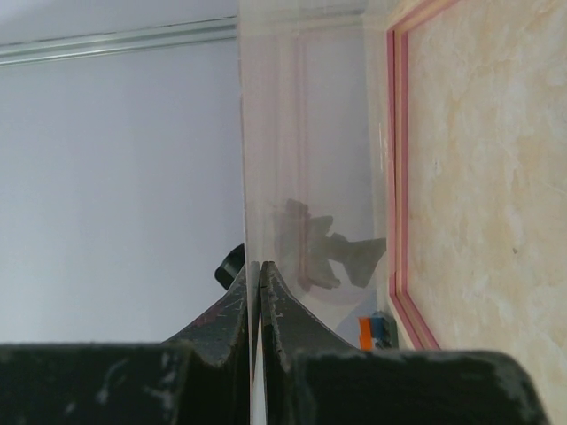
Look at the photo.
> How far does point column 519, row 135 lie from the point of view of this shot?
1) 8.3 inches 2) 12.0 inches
1
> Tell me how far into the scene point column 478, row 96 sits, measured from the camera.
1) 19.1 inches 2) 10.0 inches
2
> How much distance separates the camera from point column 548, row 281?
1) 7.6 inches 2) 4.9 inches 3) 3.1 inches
1
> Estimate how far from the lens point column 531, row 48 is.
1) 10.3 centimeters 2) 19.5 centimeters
2
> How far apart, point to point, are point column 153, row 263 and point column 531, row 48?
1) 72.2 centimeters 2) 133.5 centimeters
1
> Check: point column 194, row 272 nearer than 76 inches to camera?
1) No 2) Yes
2
